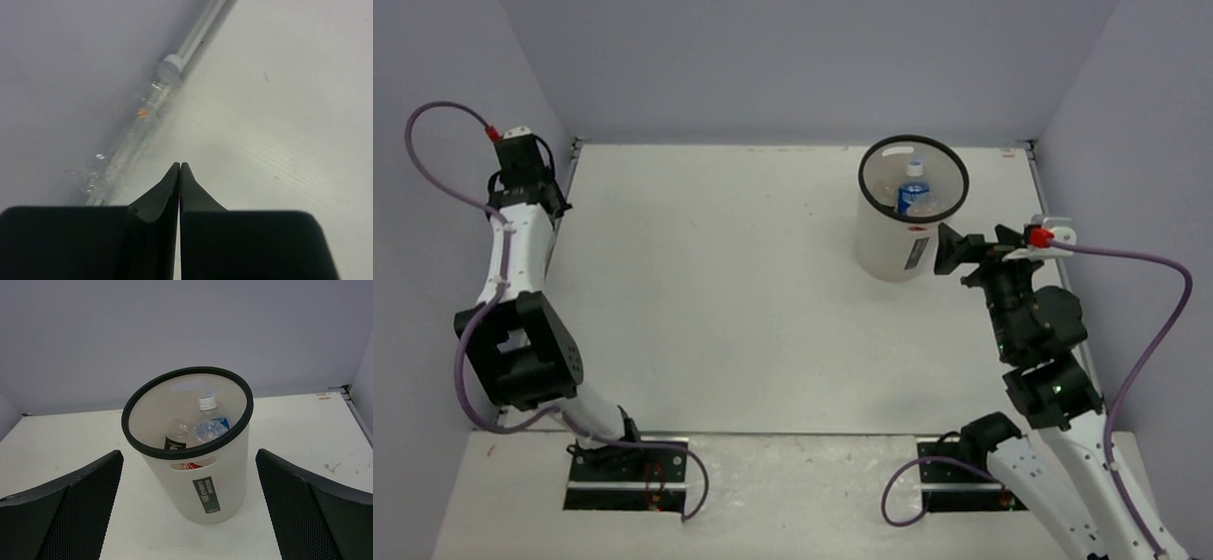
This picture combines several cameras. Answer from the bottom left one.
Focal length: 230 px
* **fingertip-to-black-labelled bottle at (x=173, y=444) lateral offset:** left 32 mm
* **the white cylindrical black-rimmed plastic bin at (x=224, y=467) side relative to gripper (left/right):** right
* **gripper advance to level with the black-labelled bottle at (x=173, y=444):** 160 mm
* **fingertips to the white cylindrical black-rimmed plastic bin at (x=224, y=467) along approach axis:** 74 mm
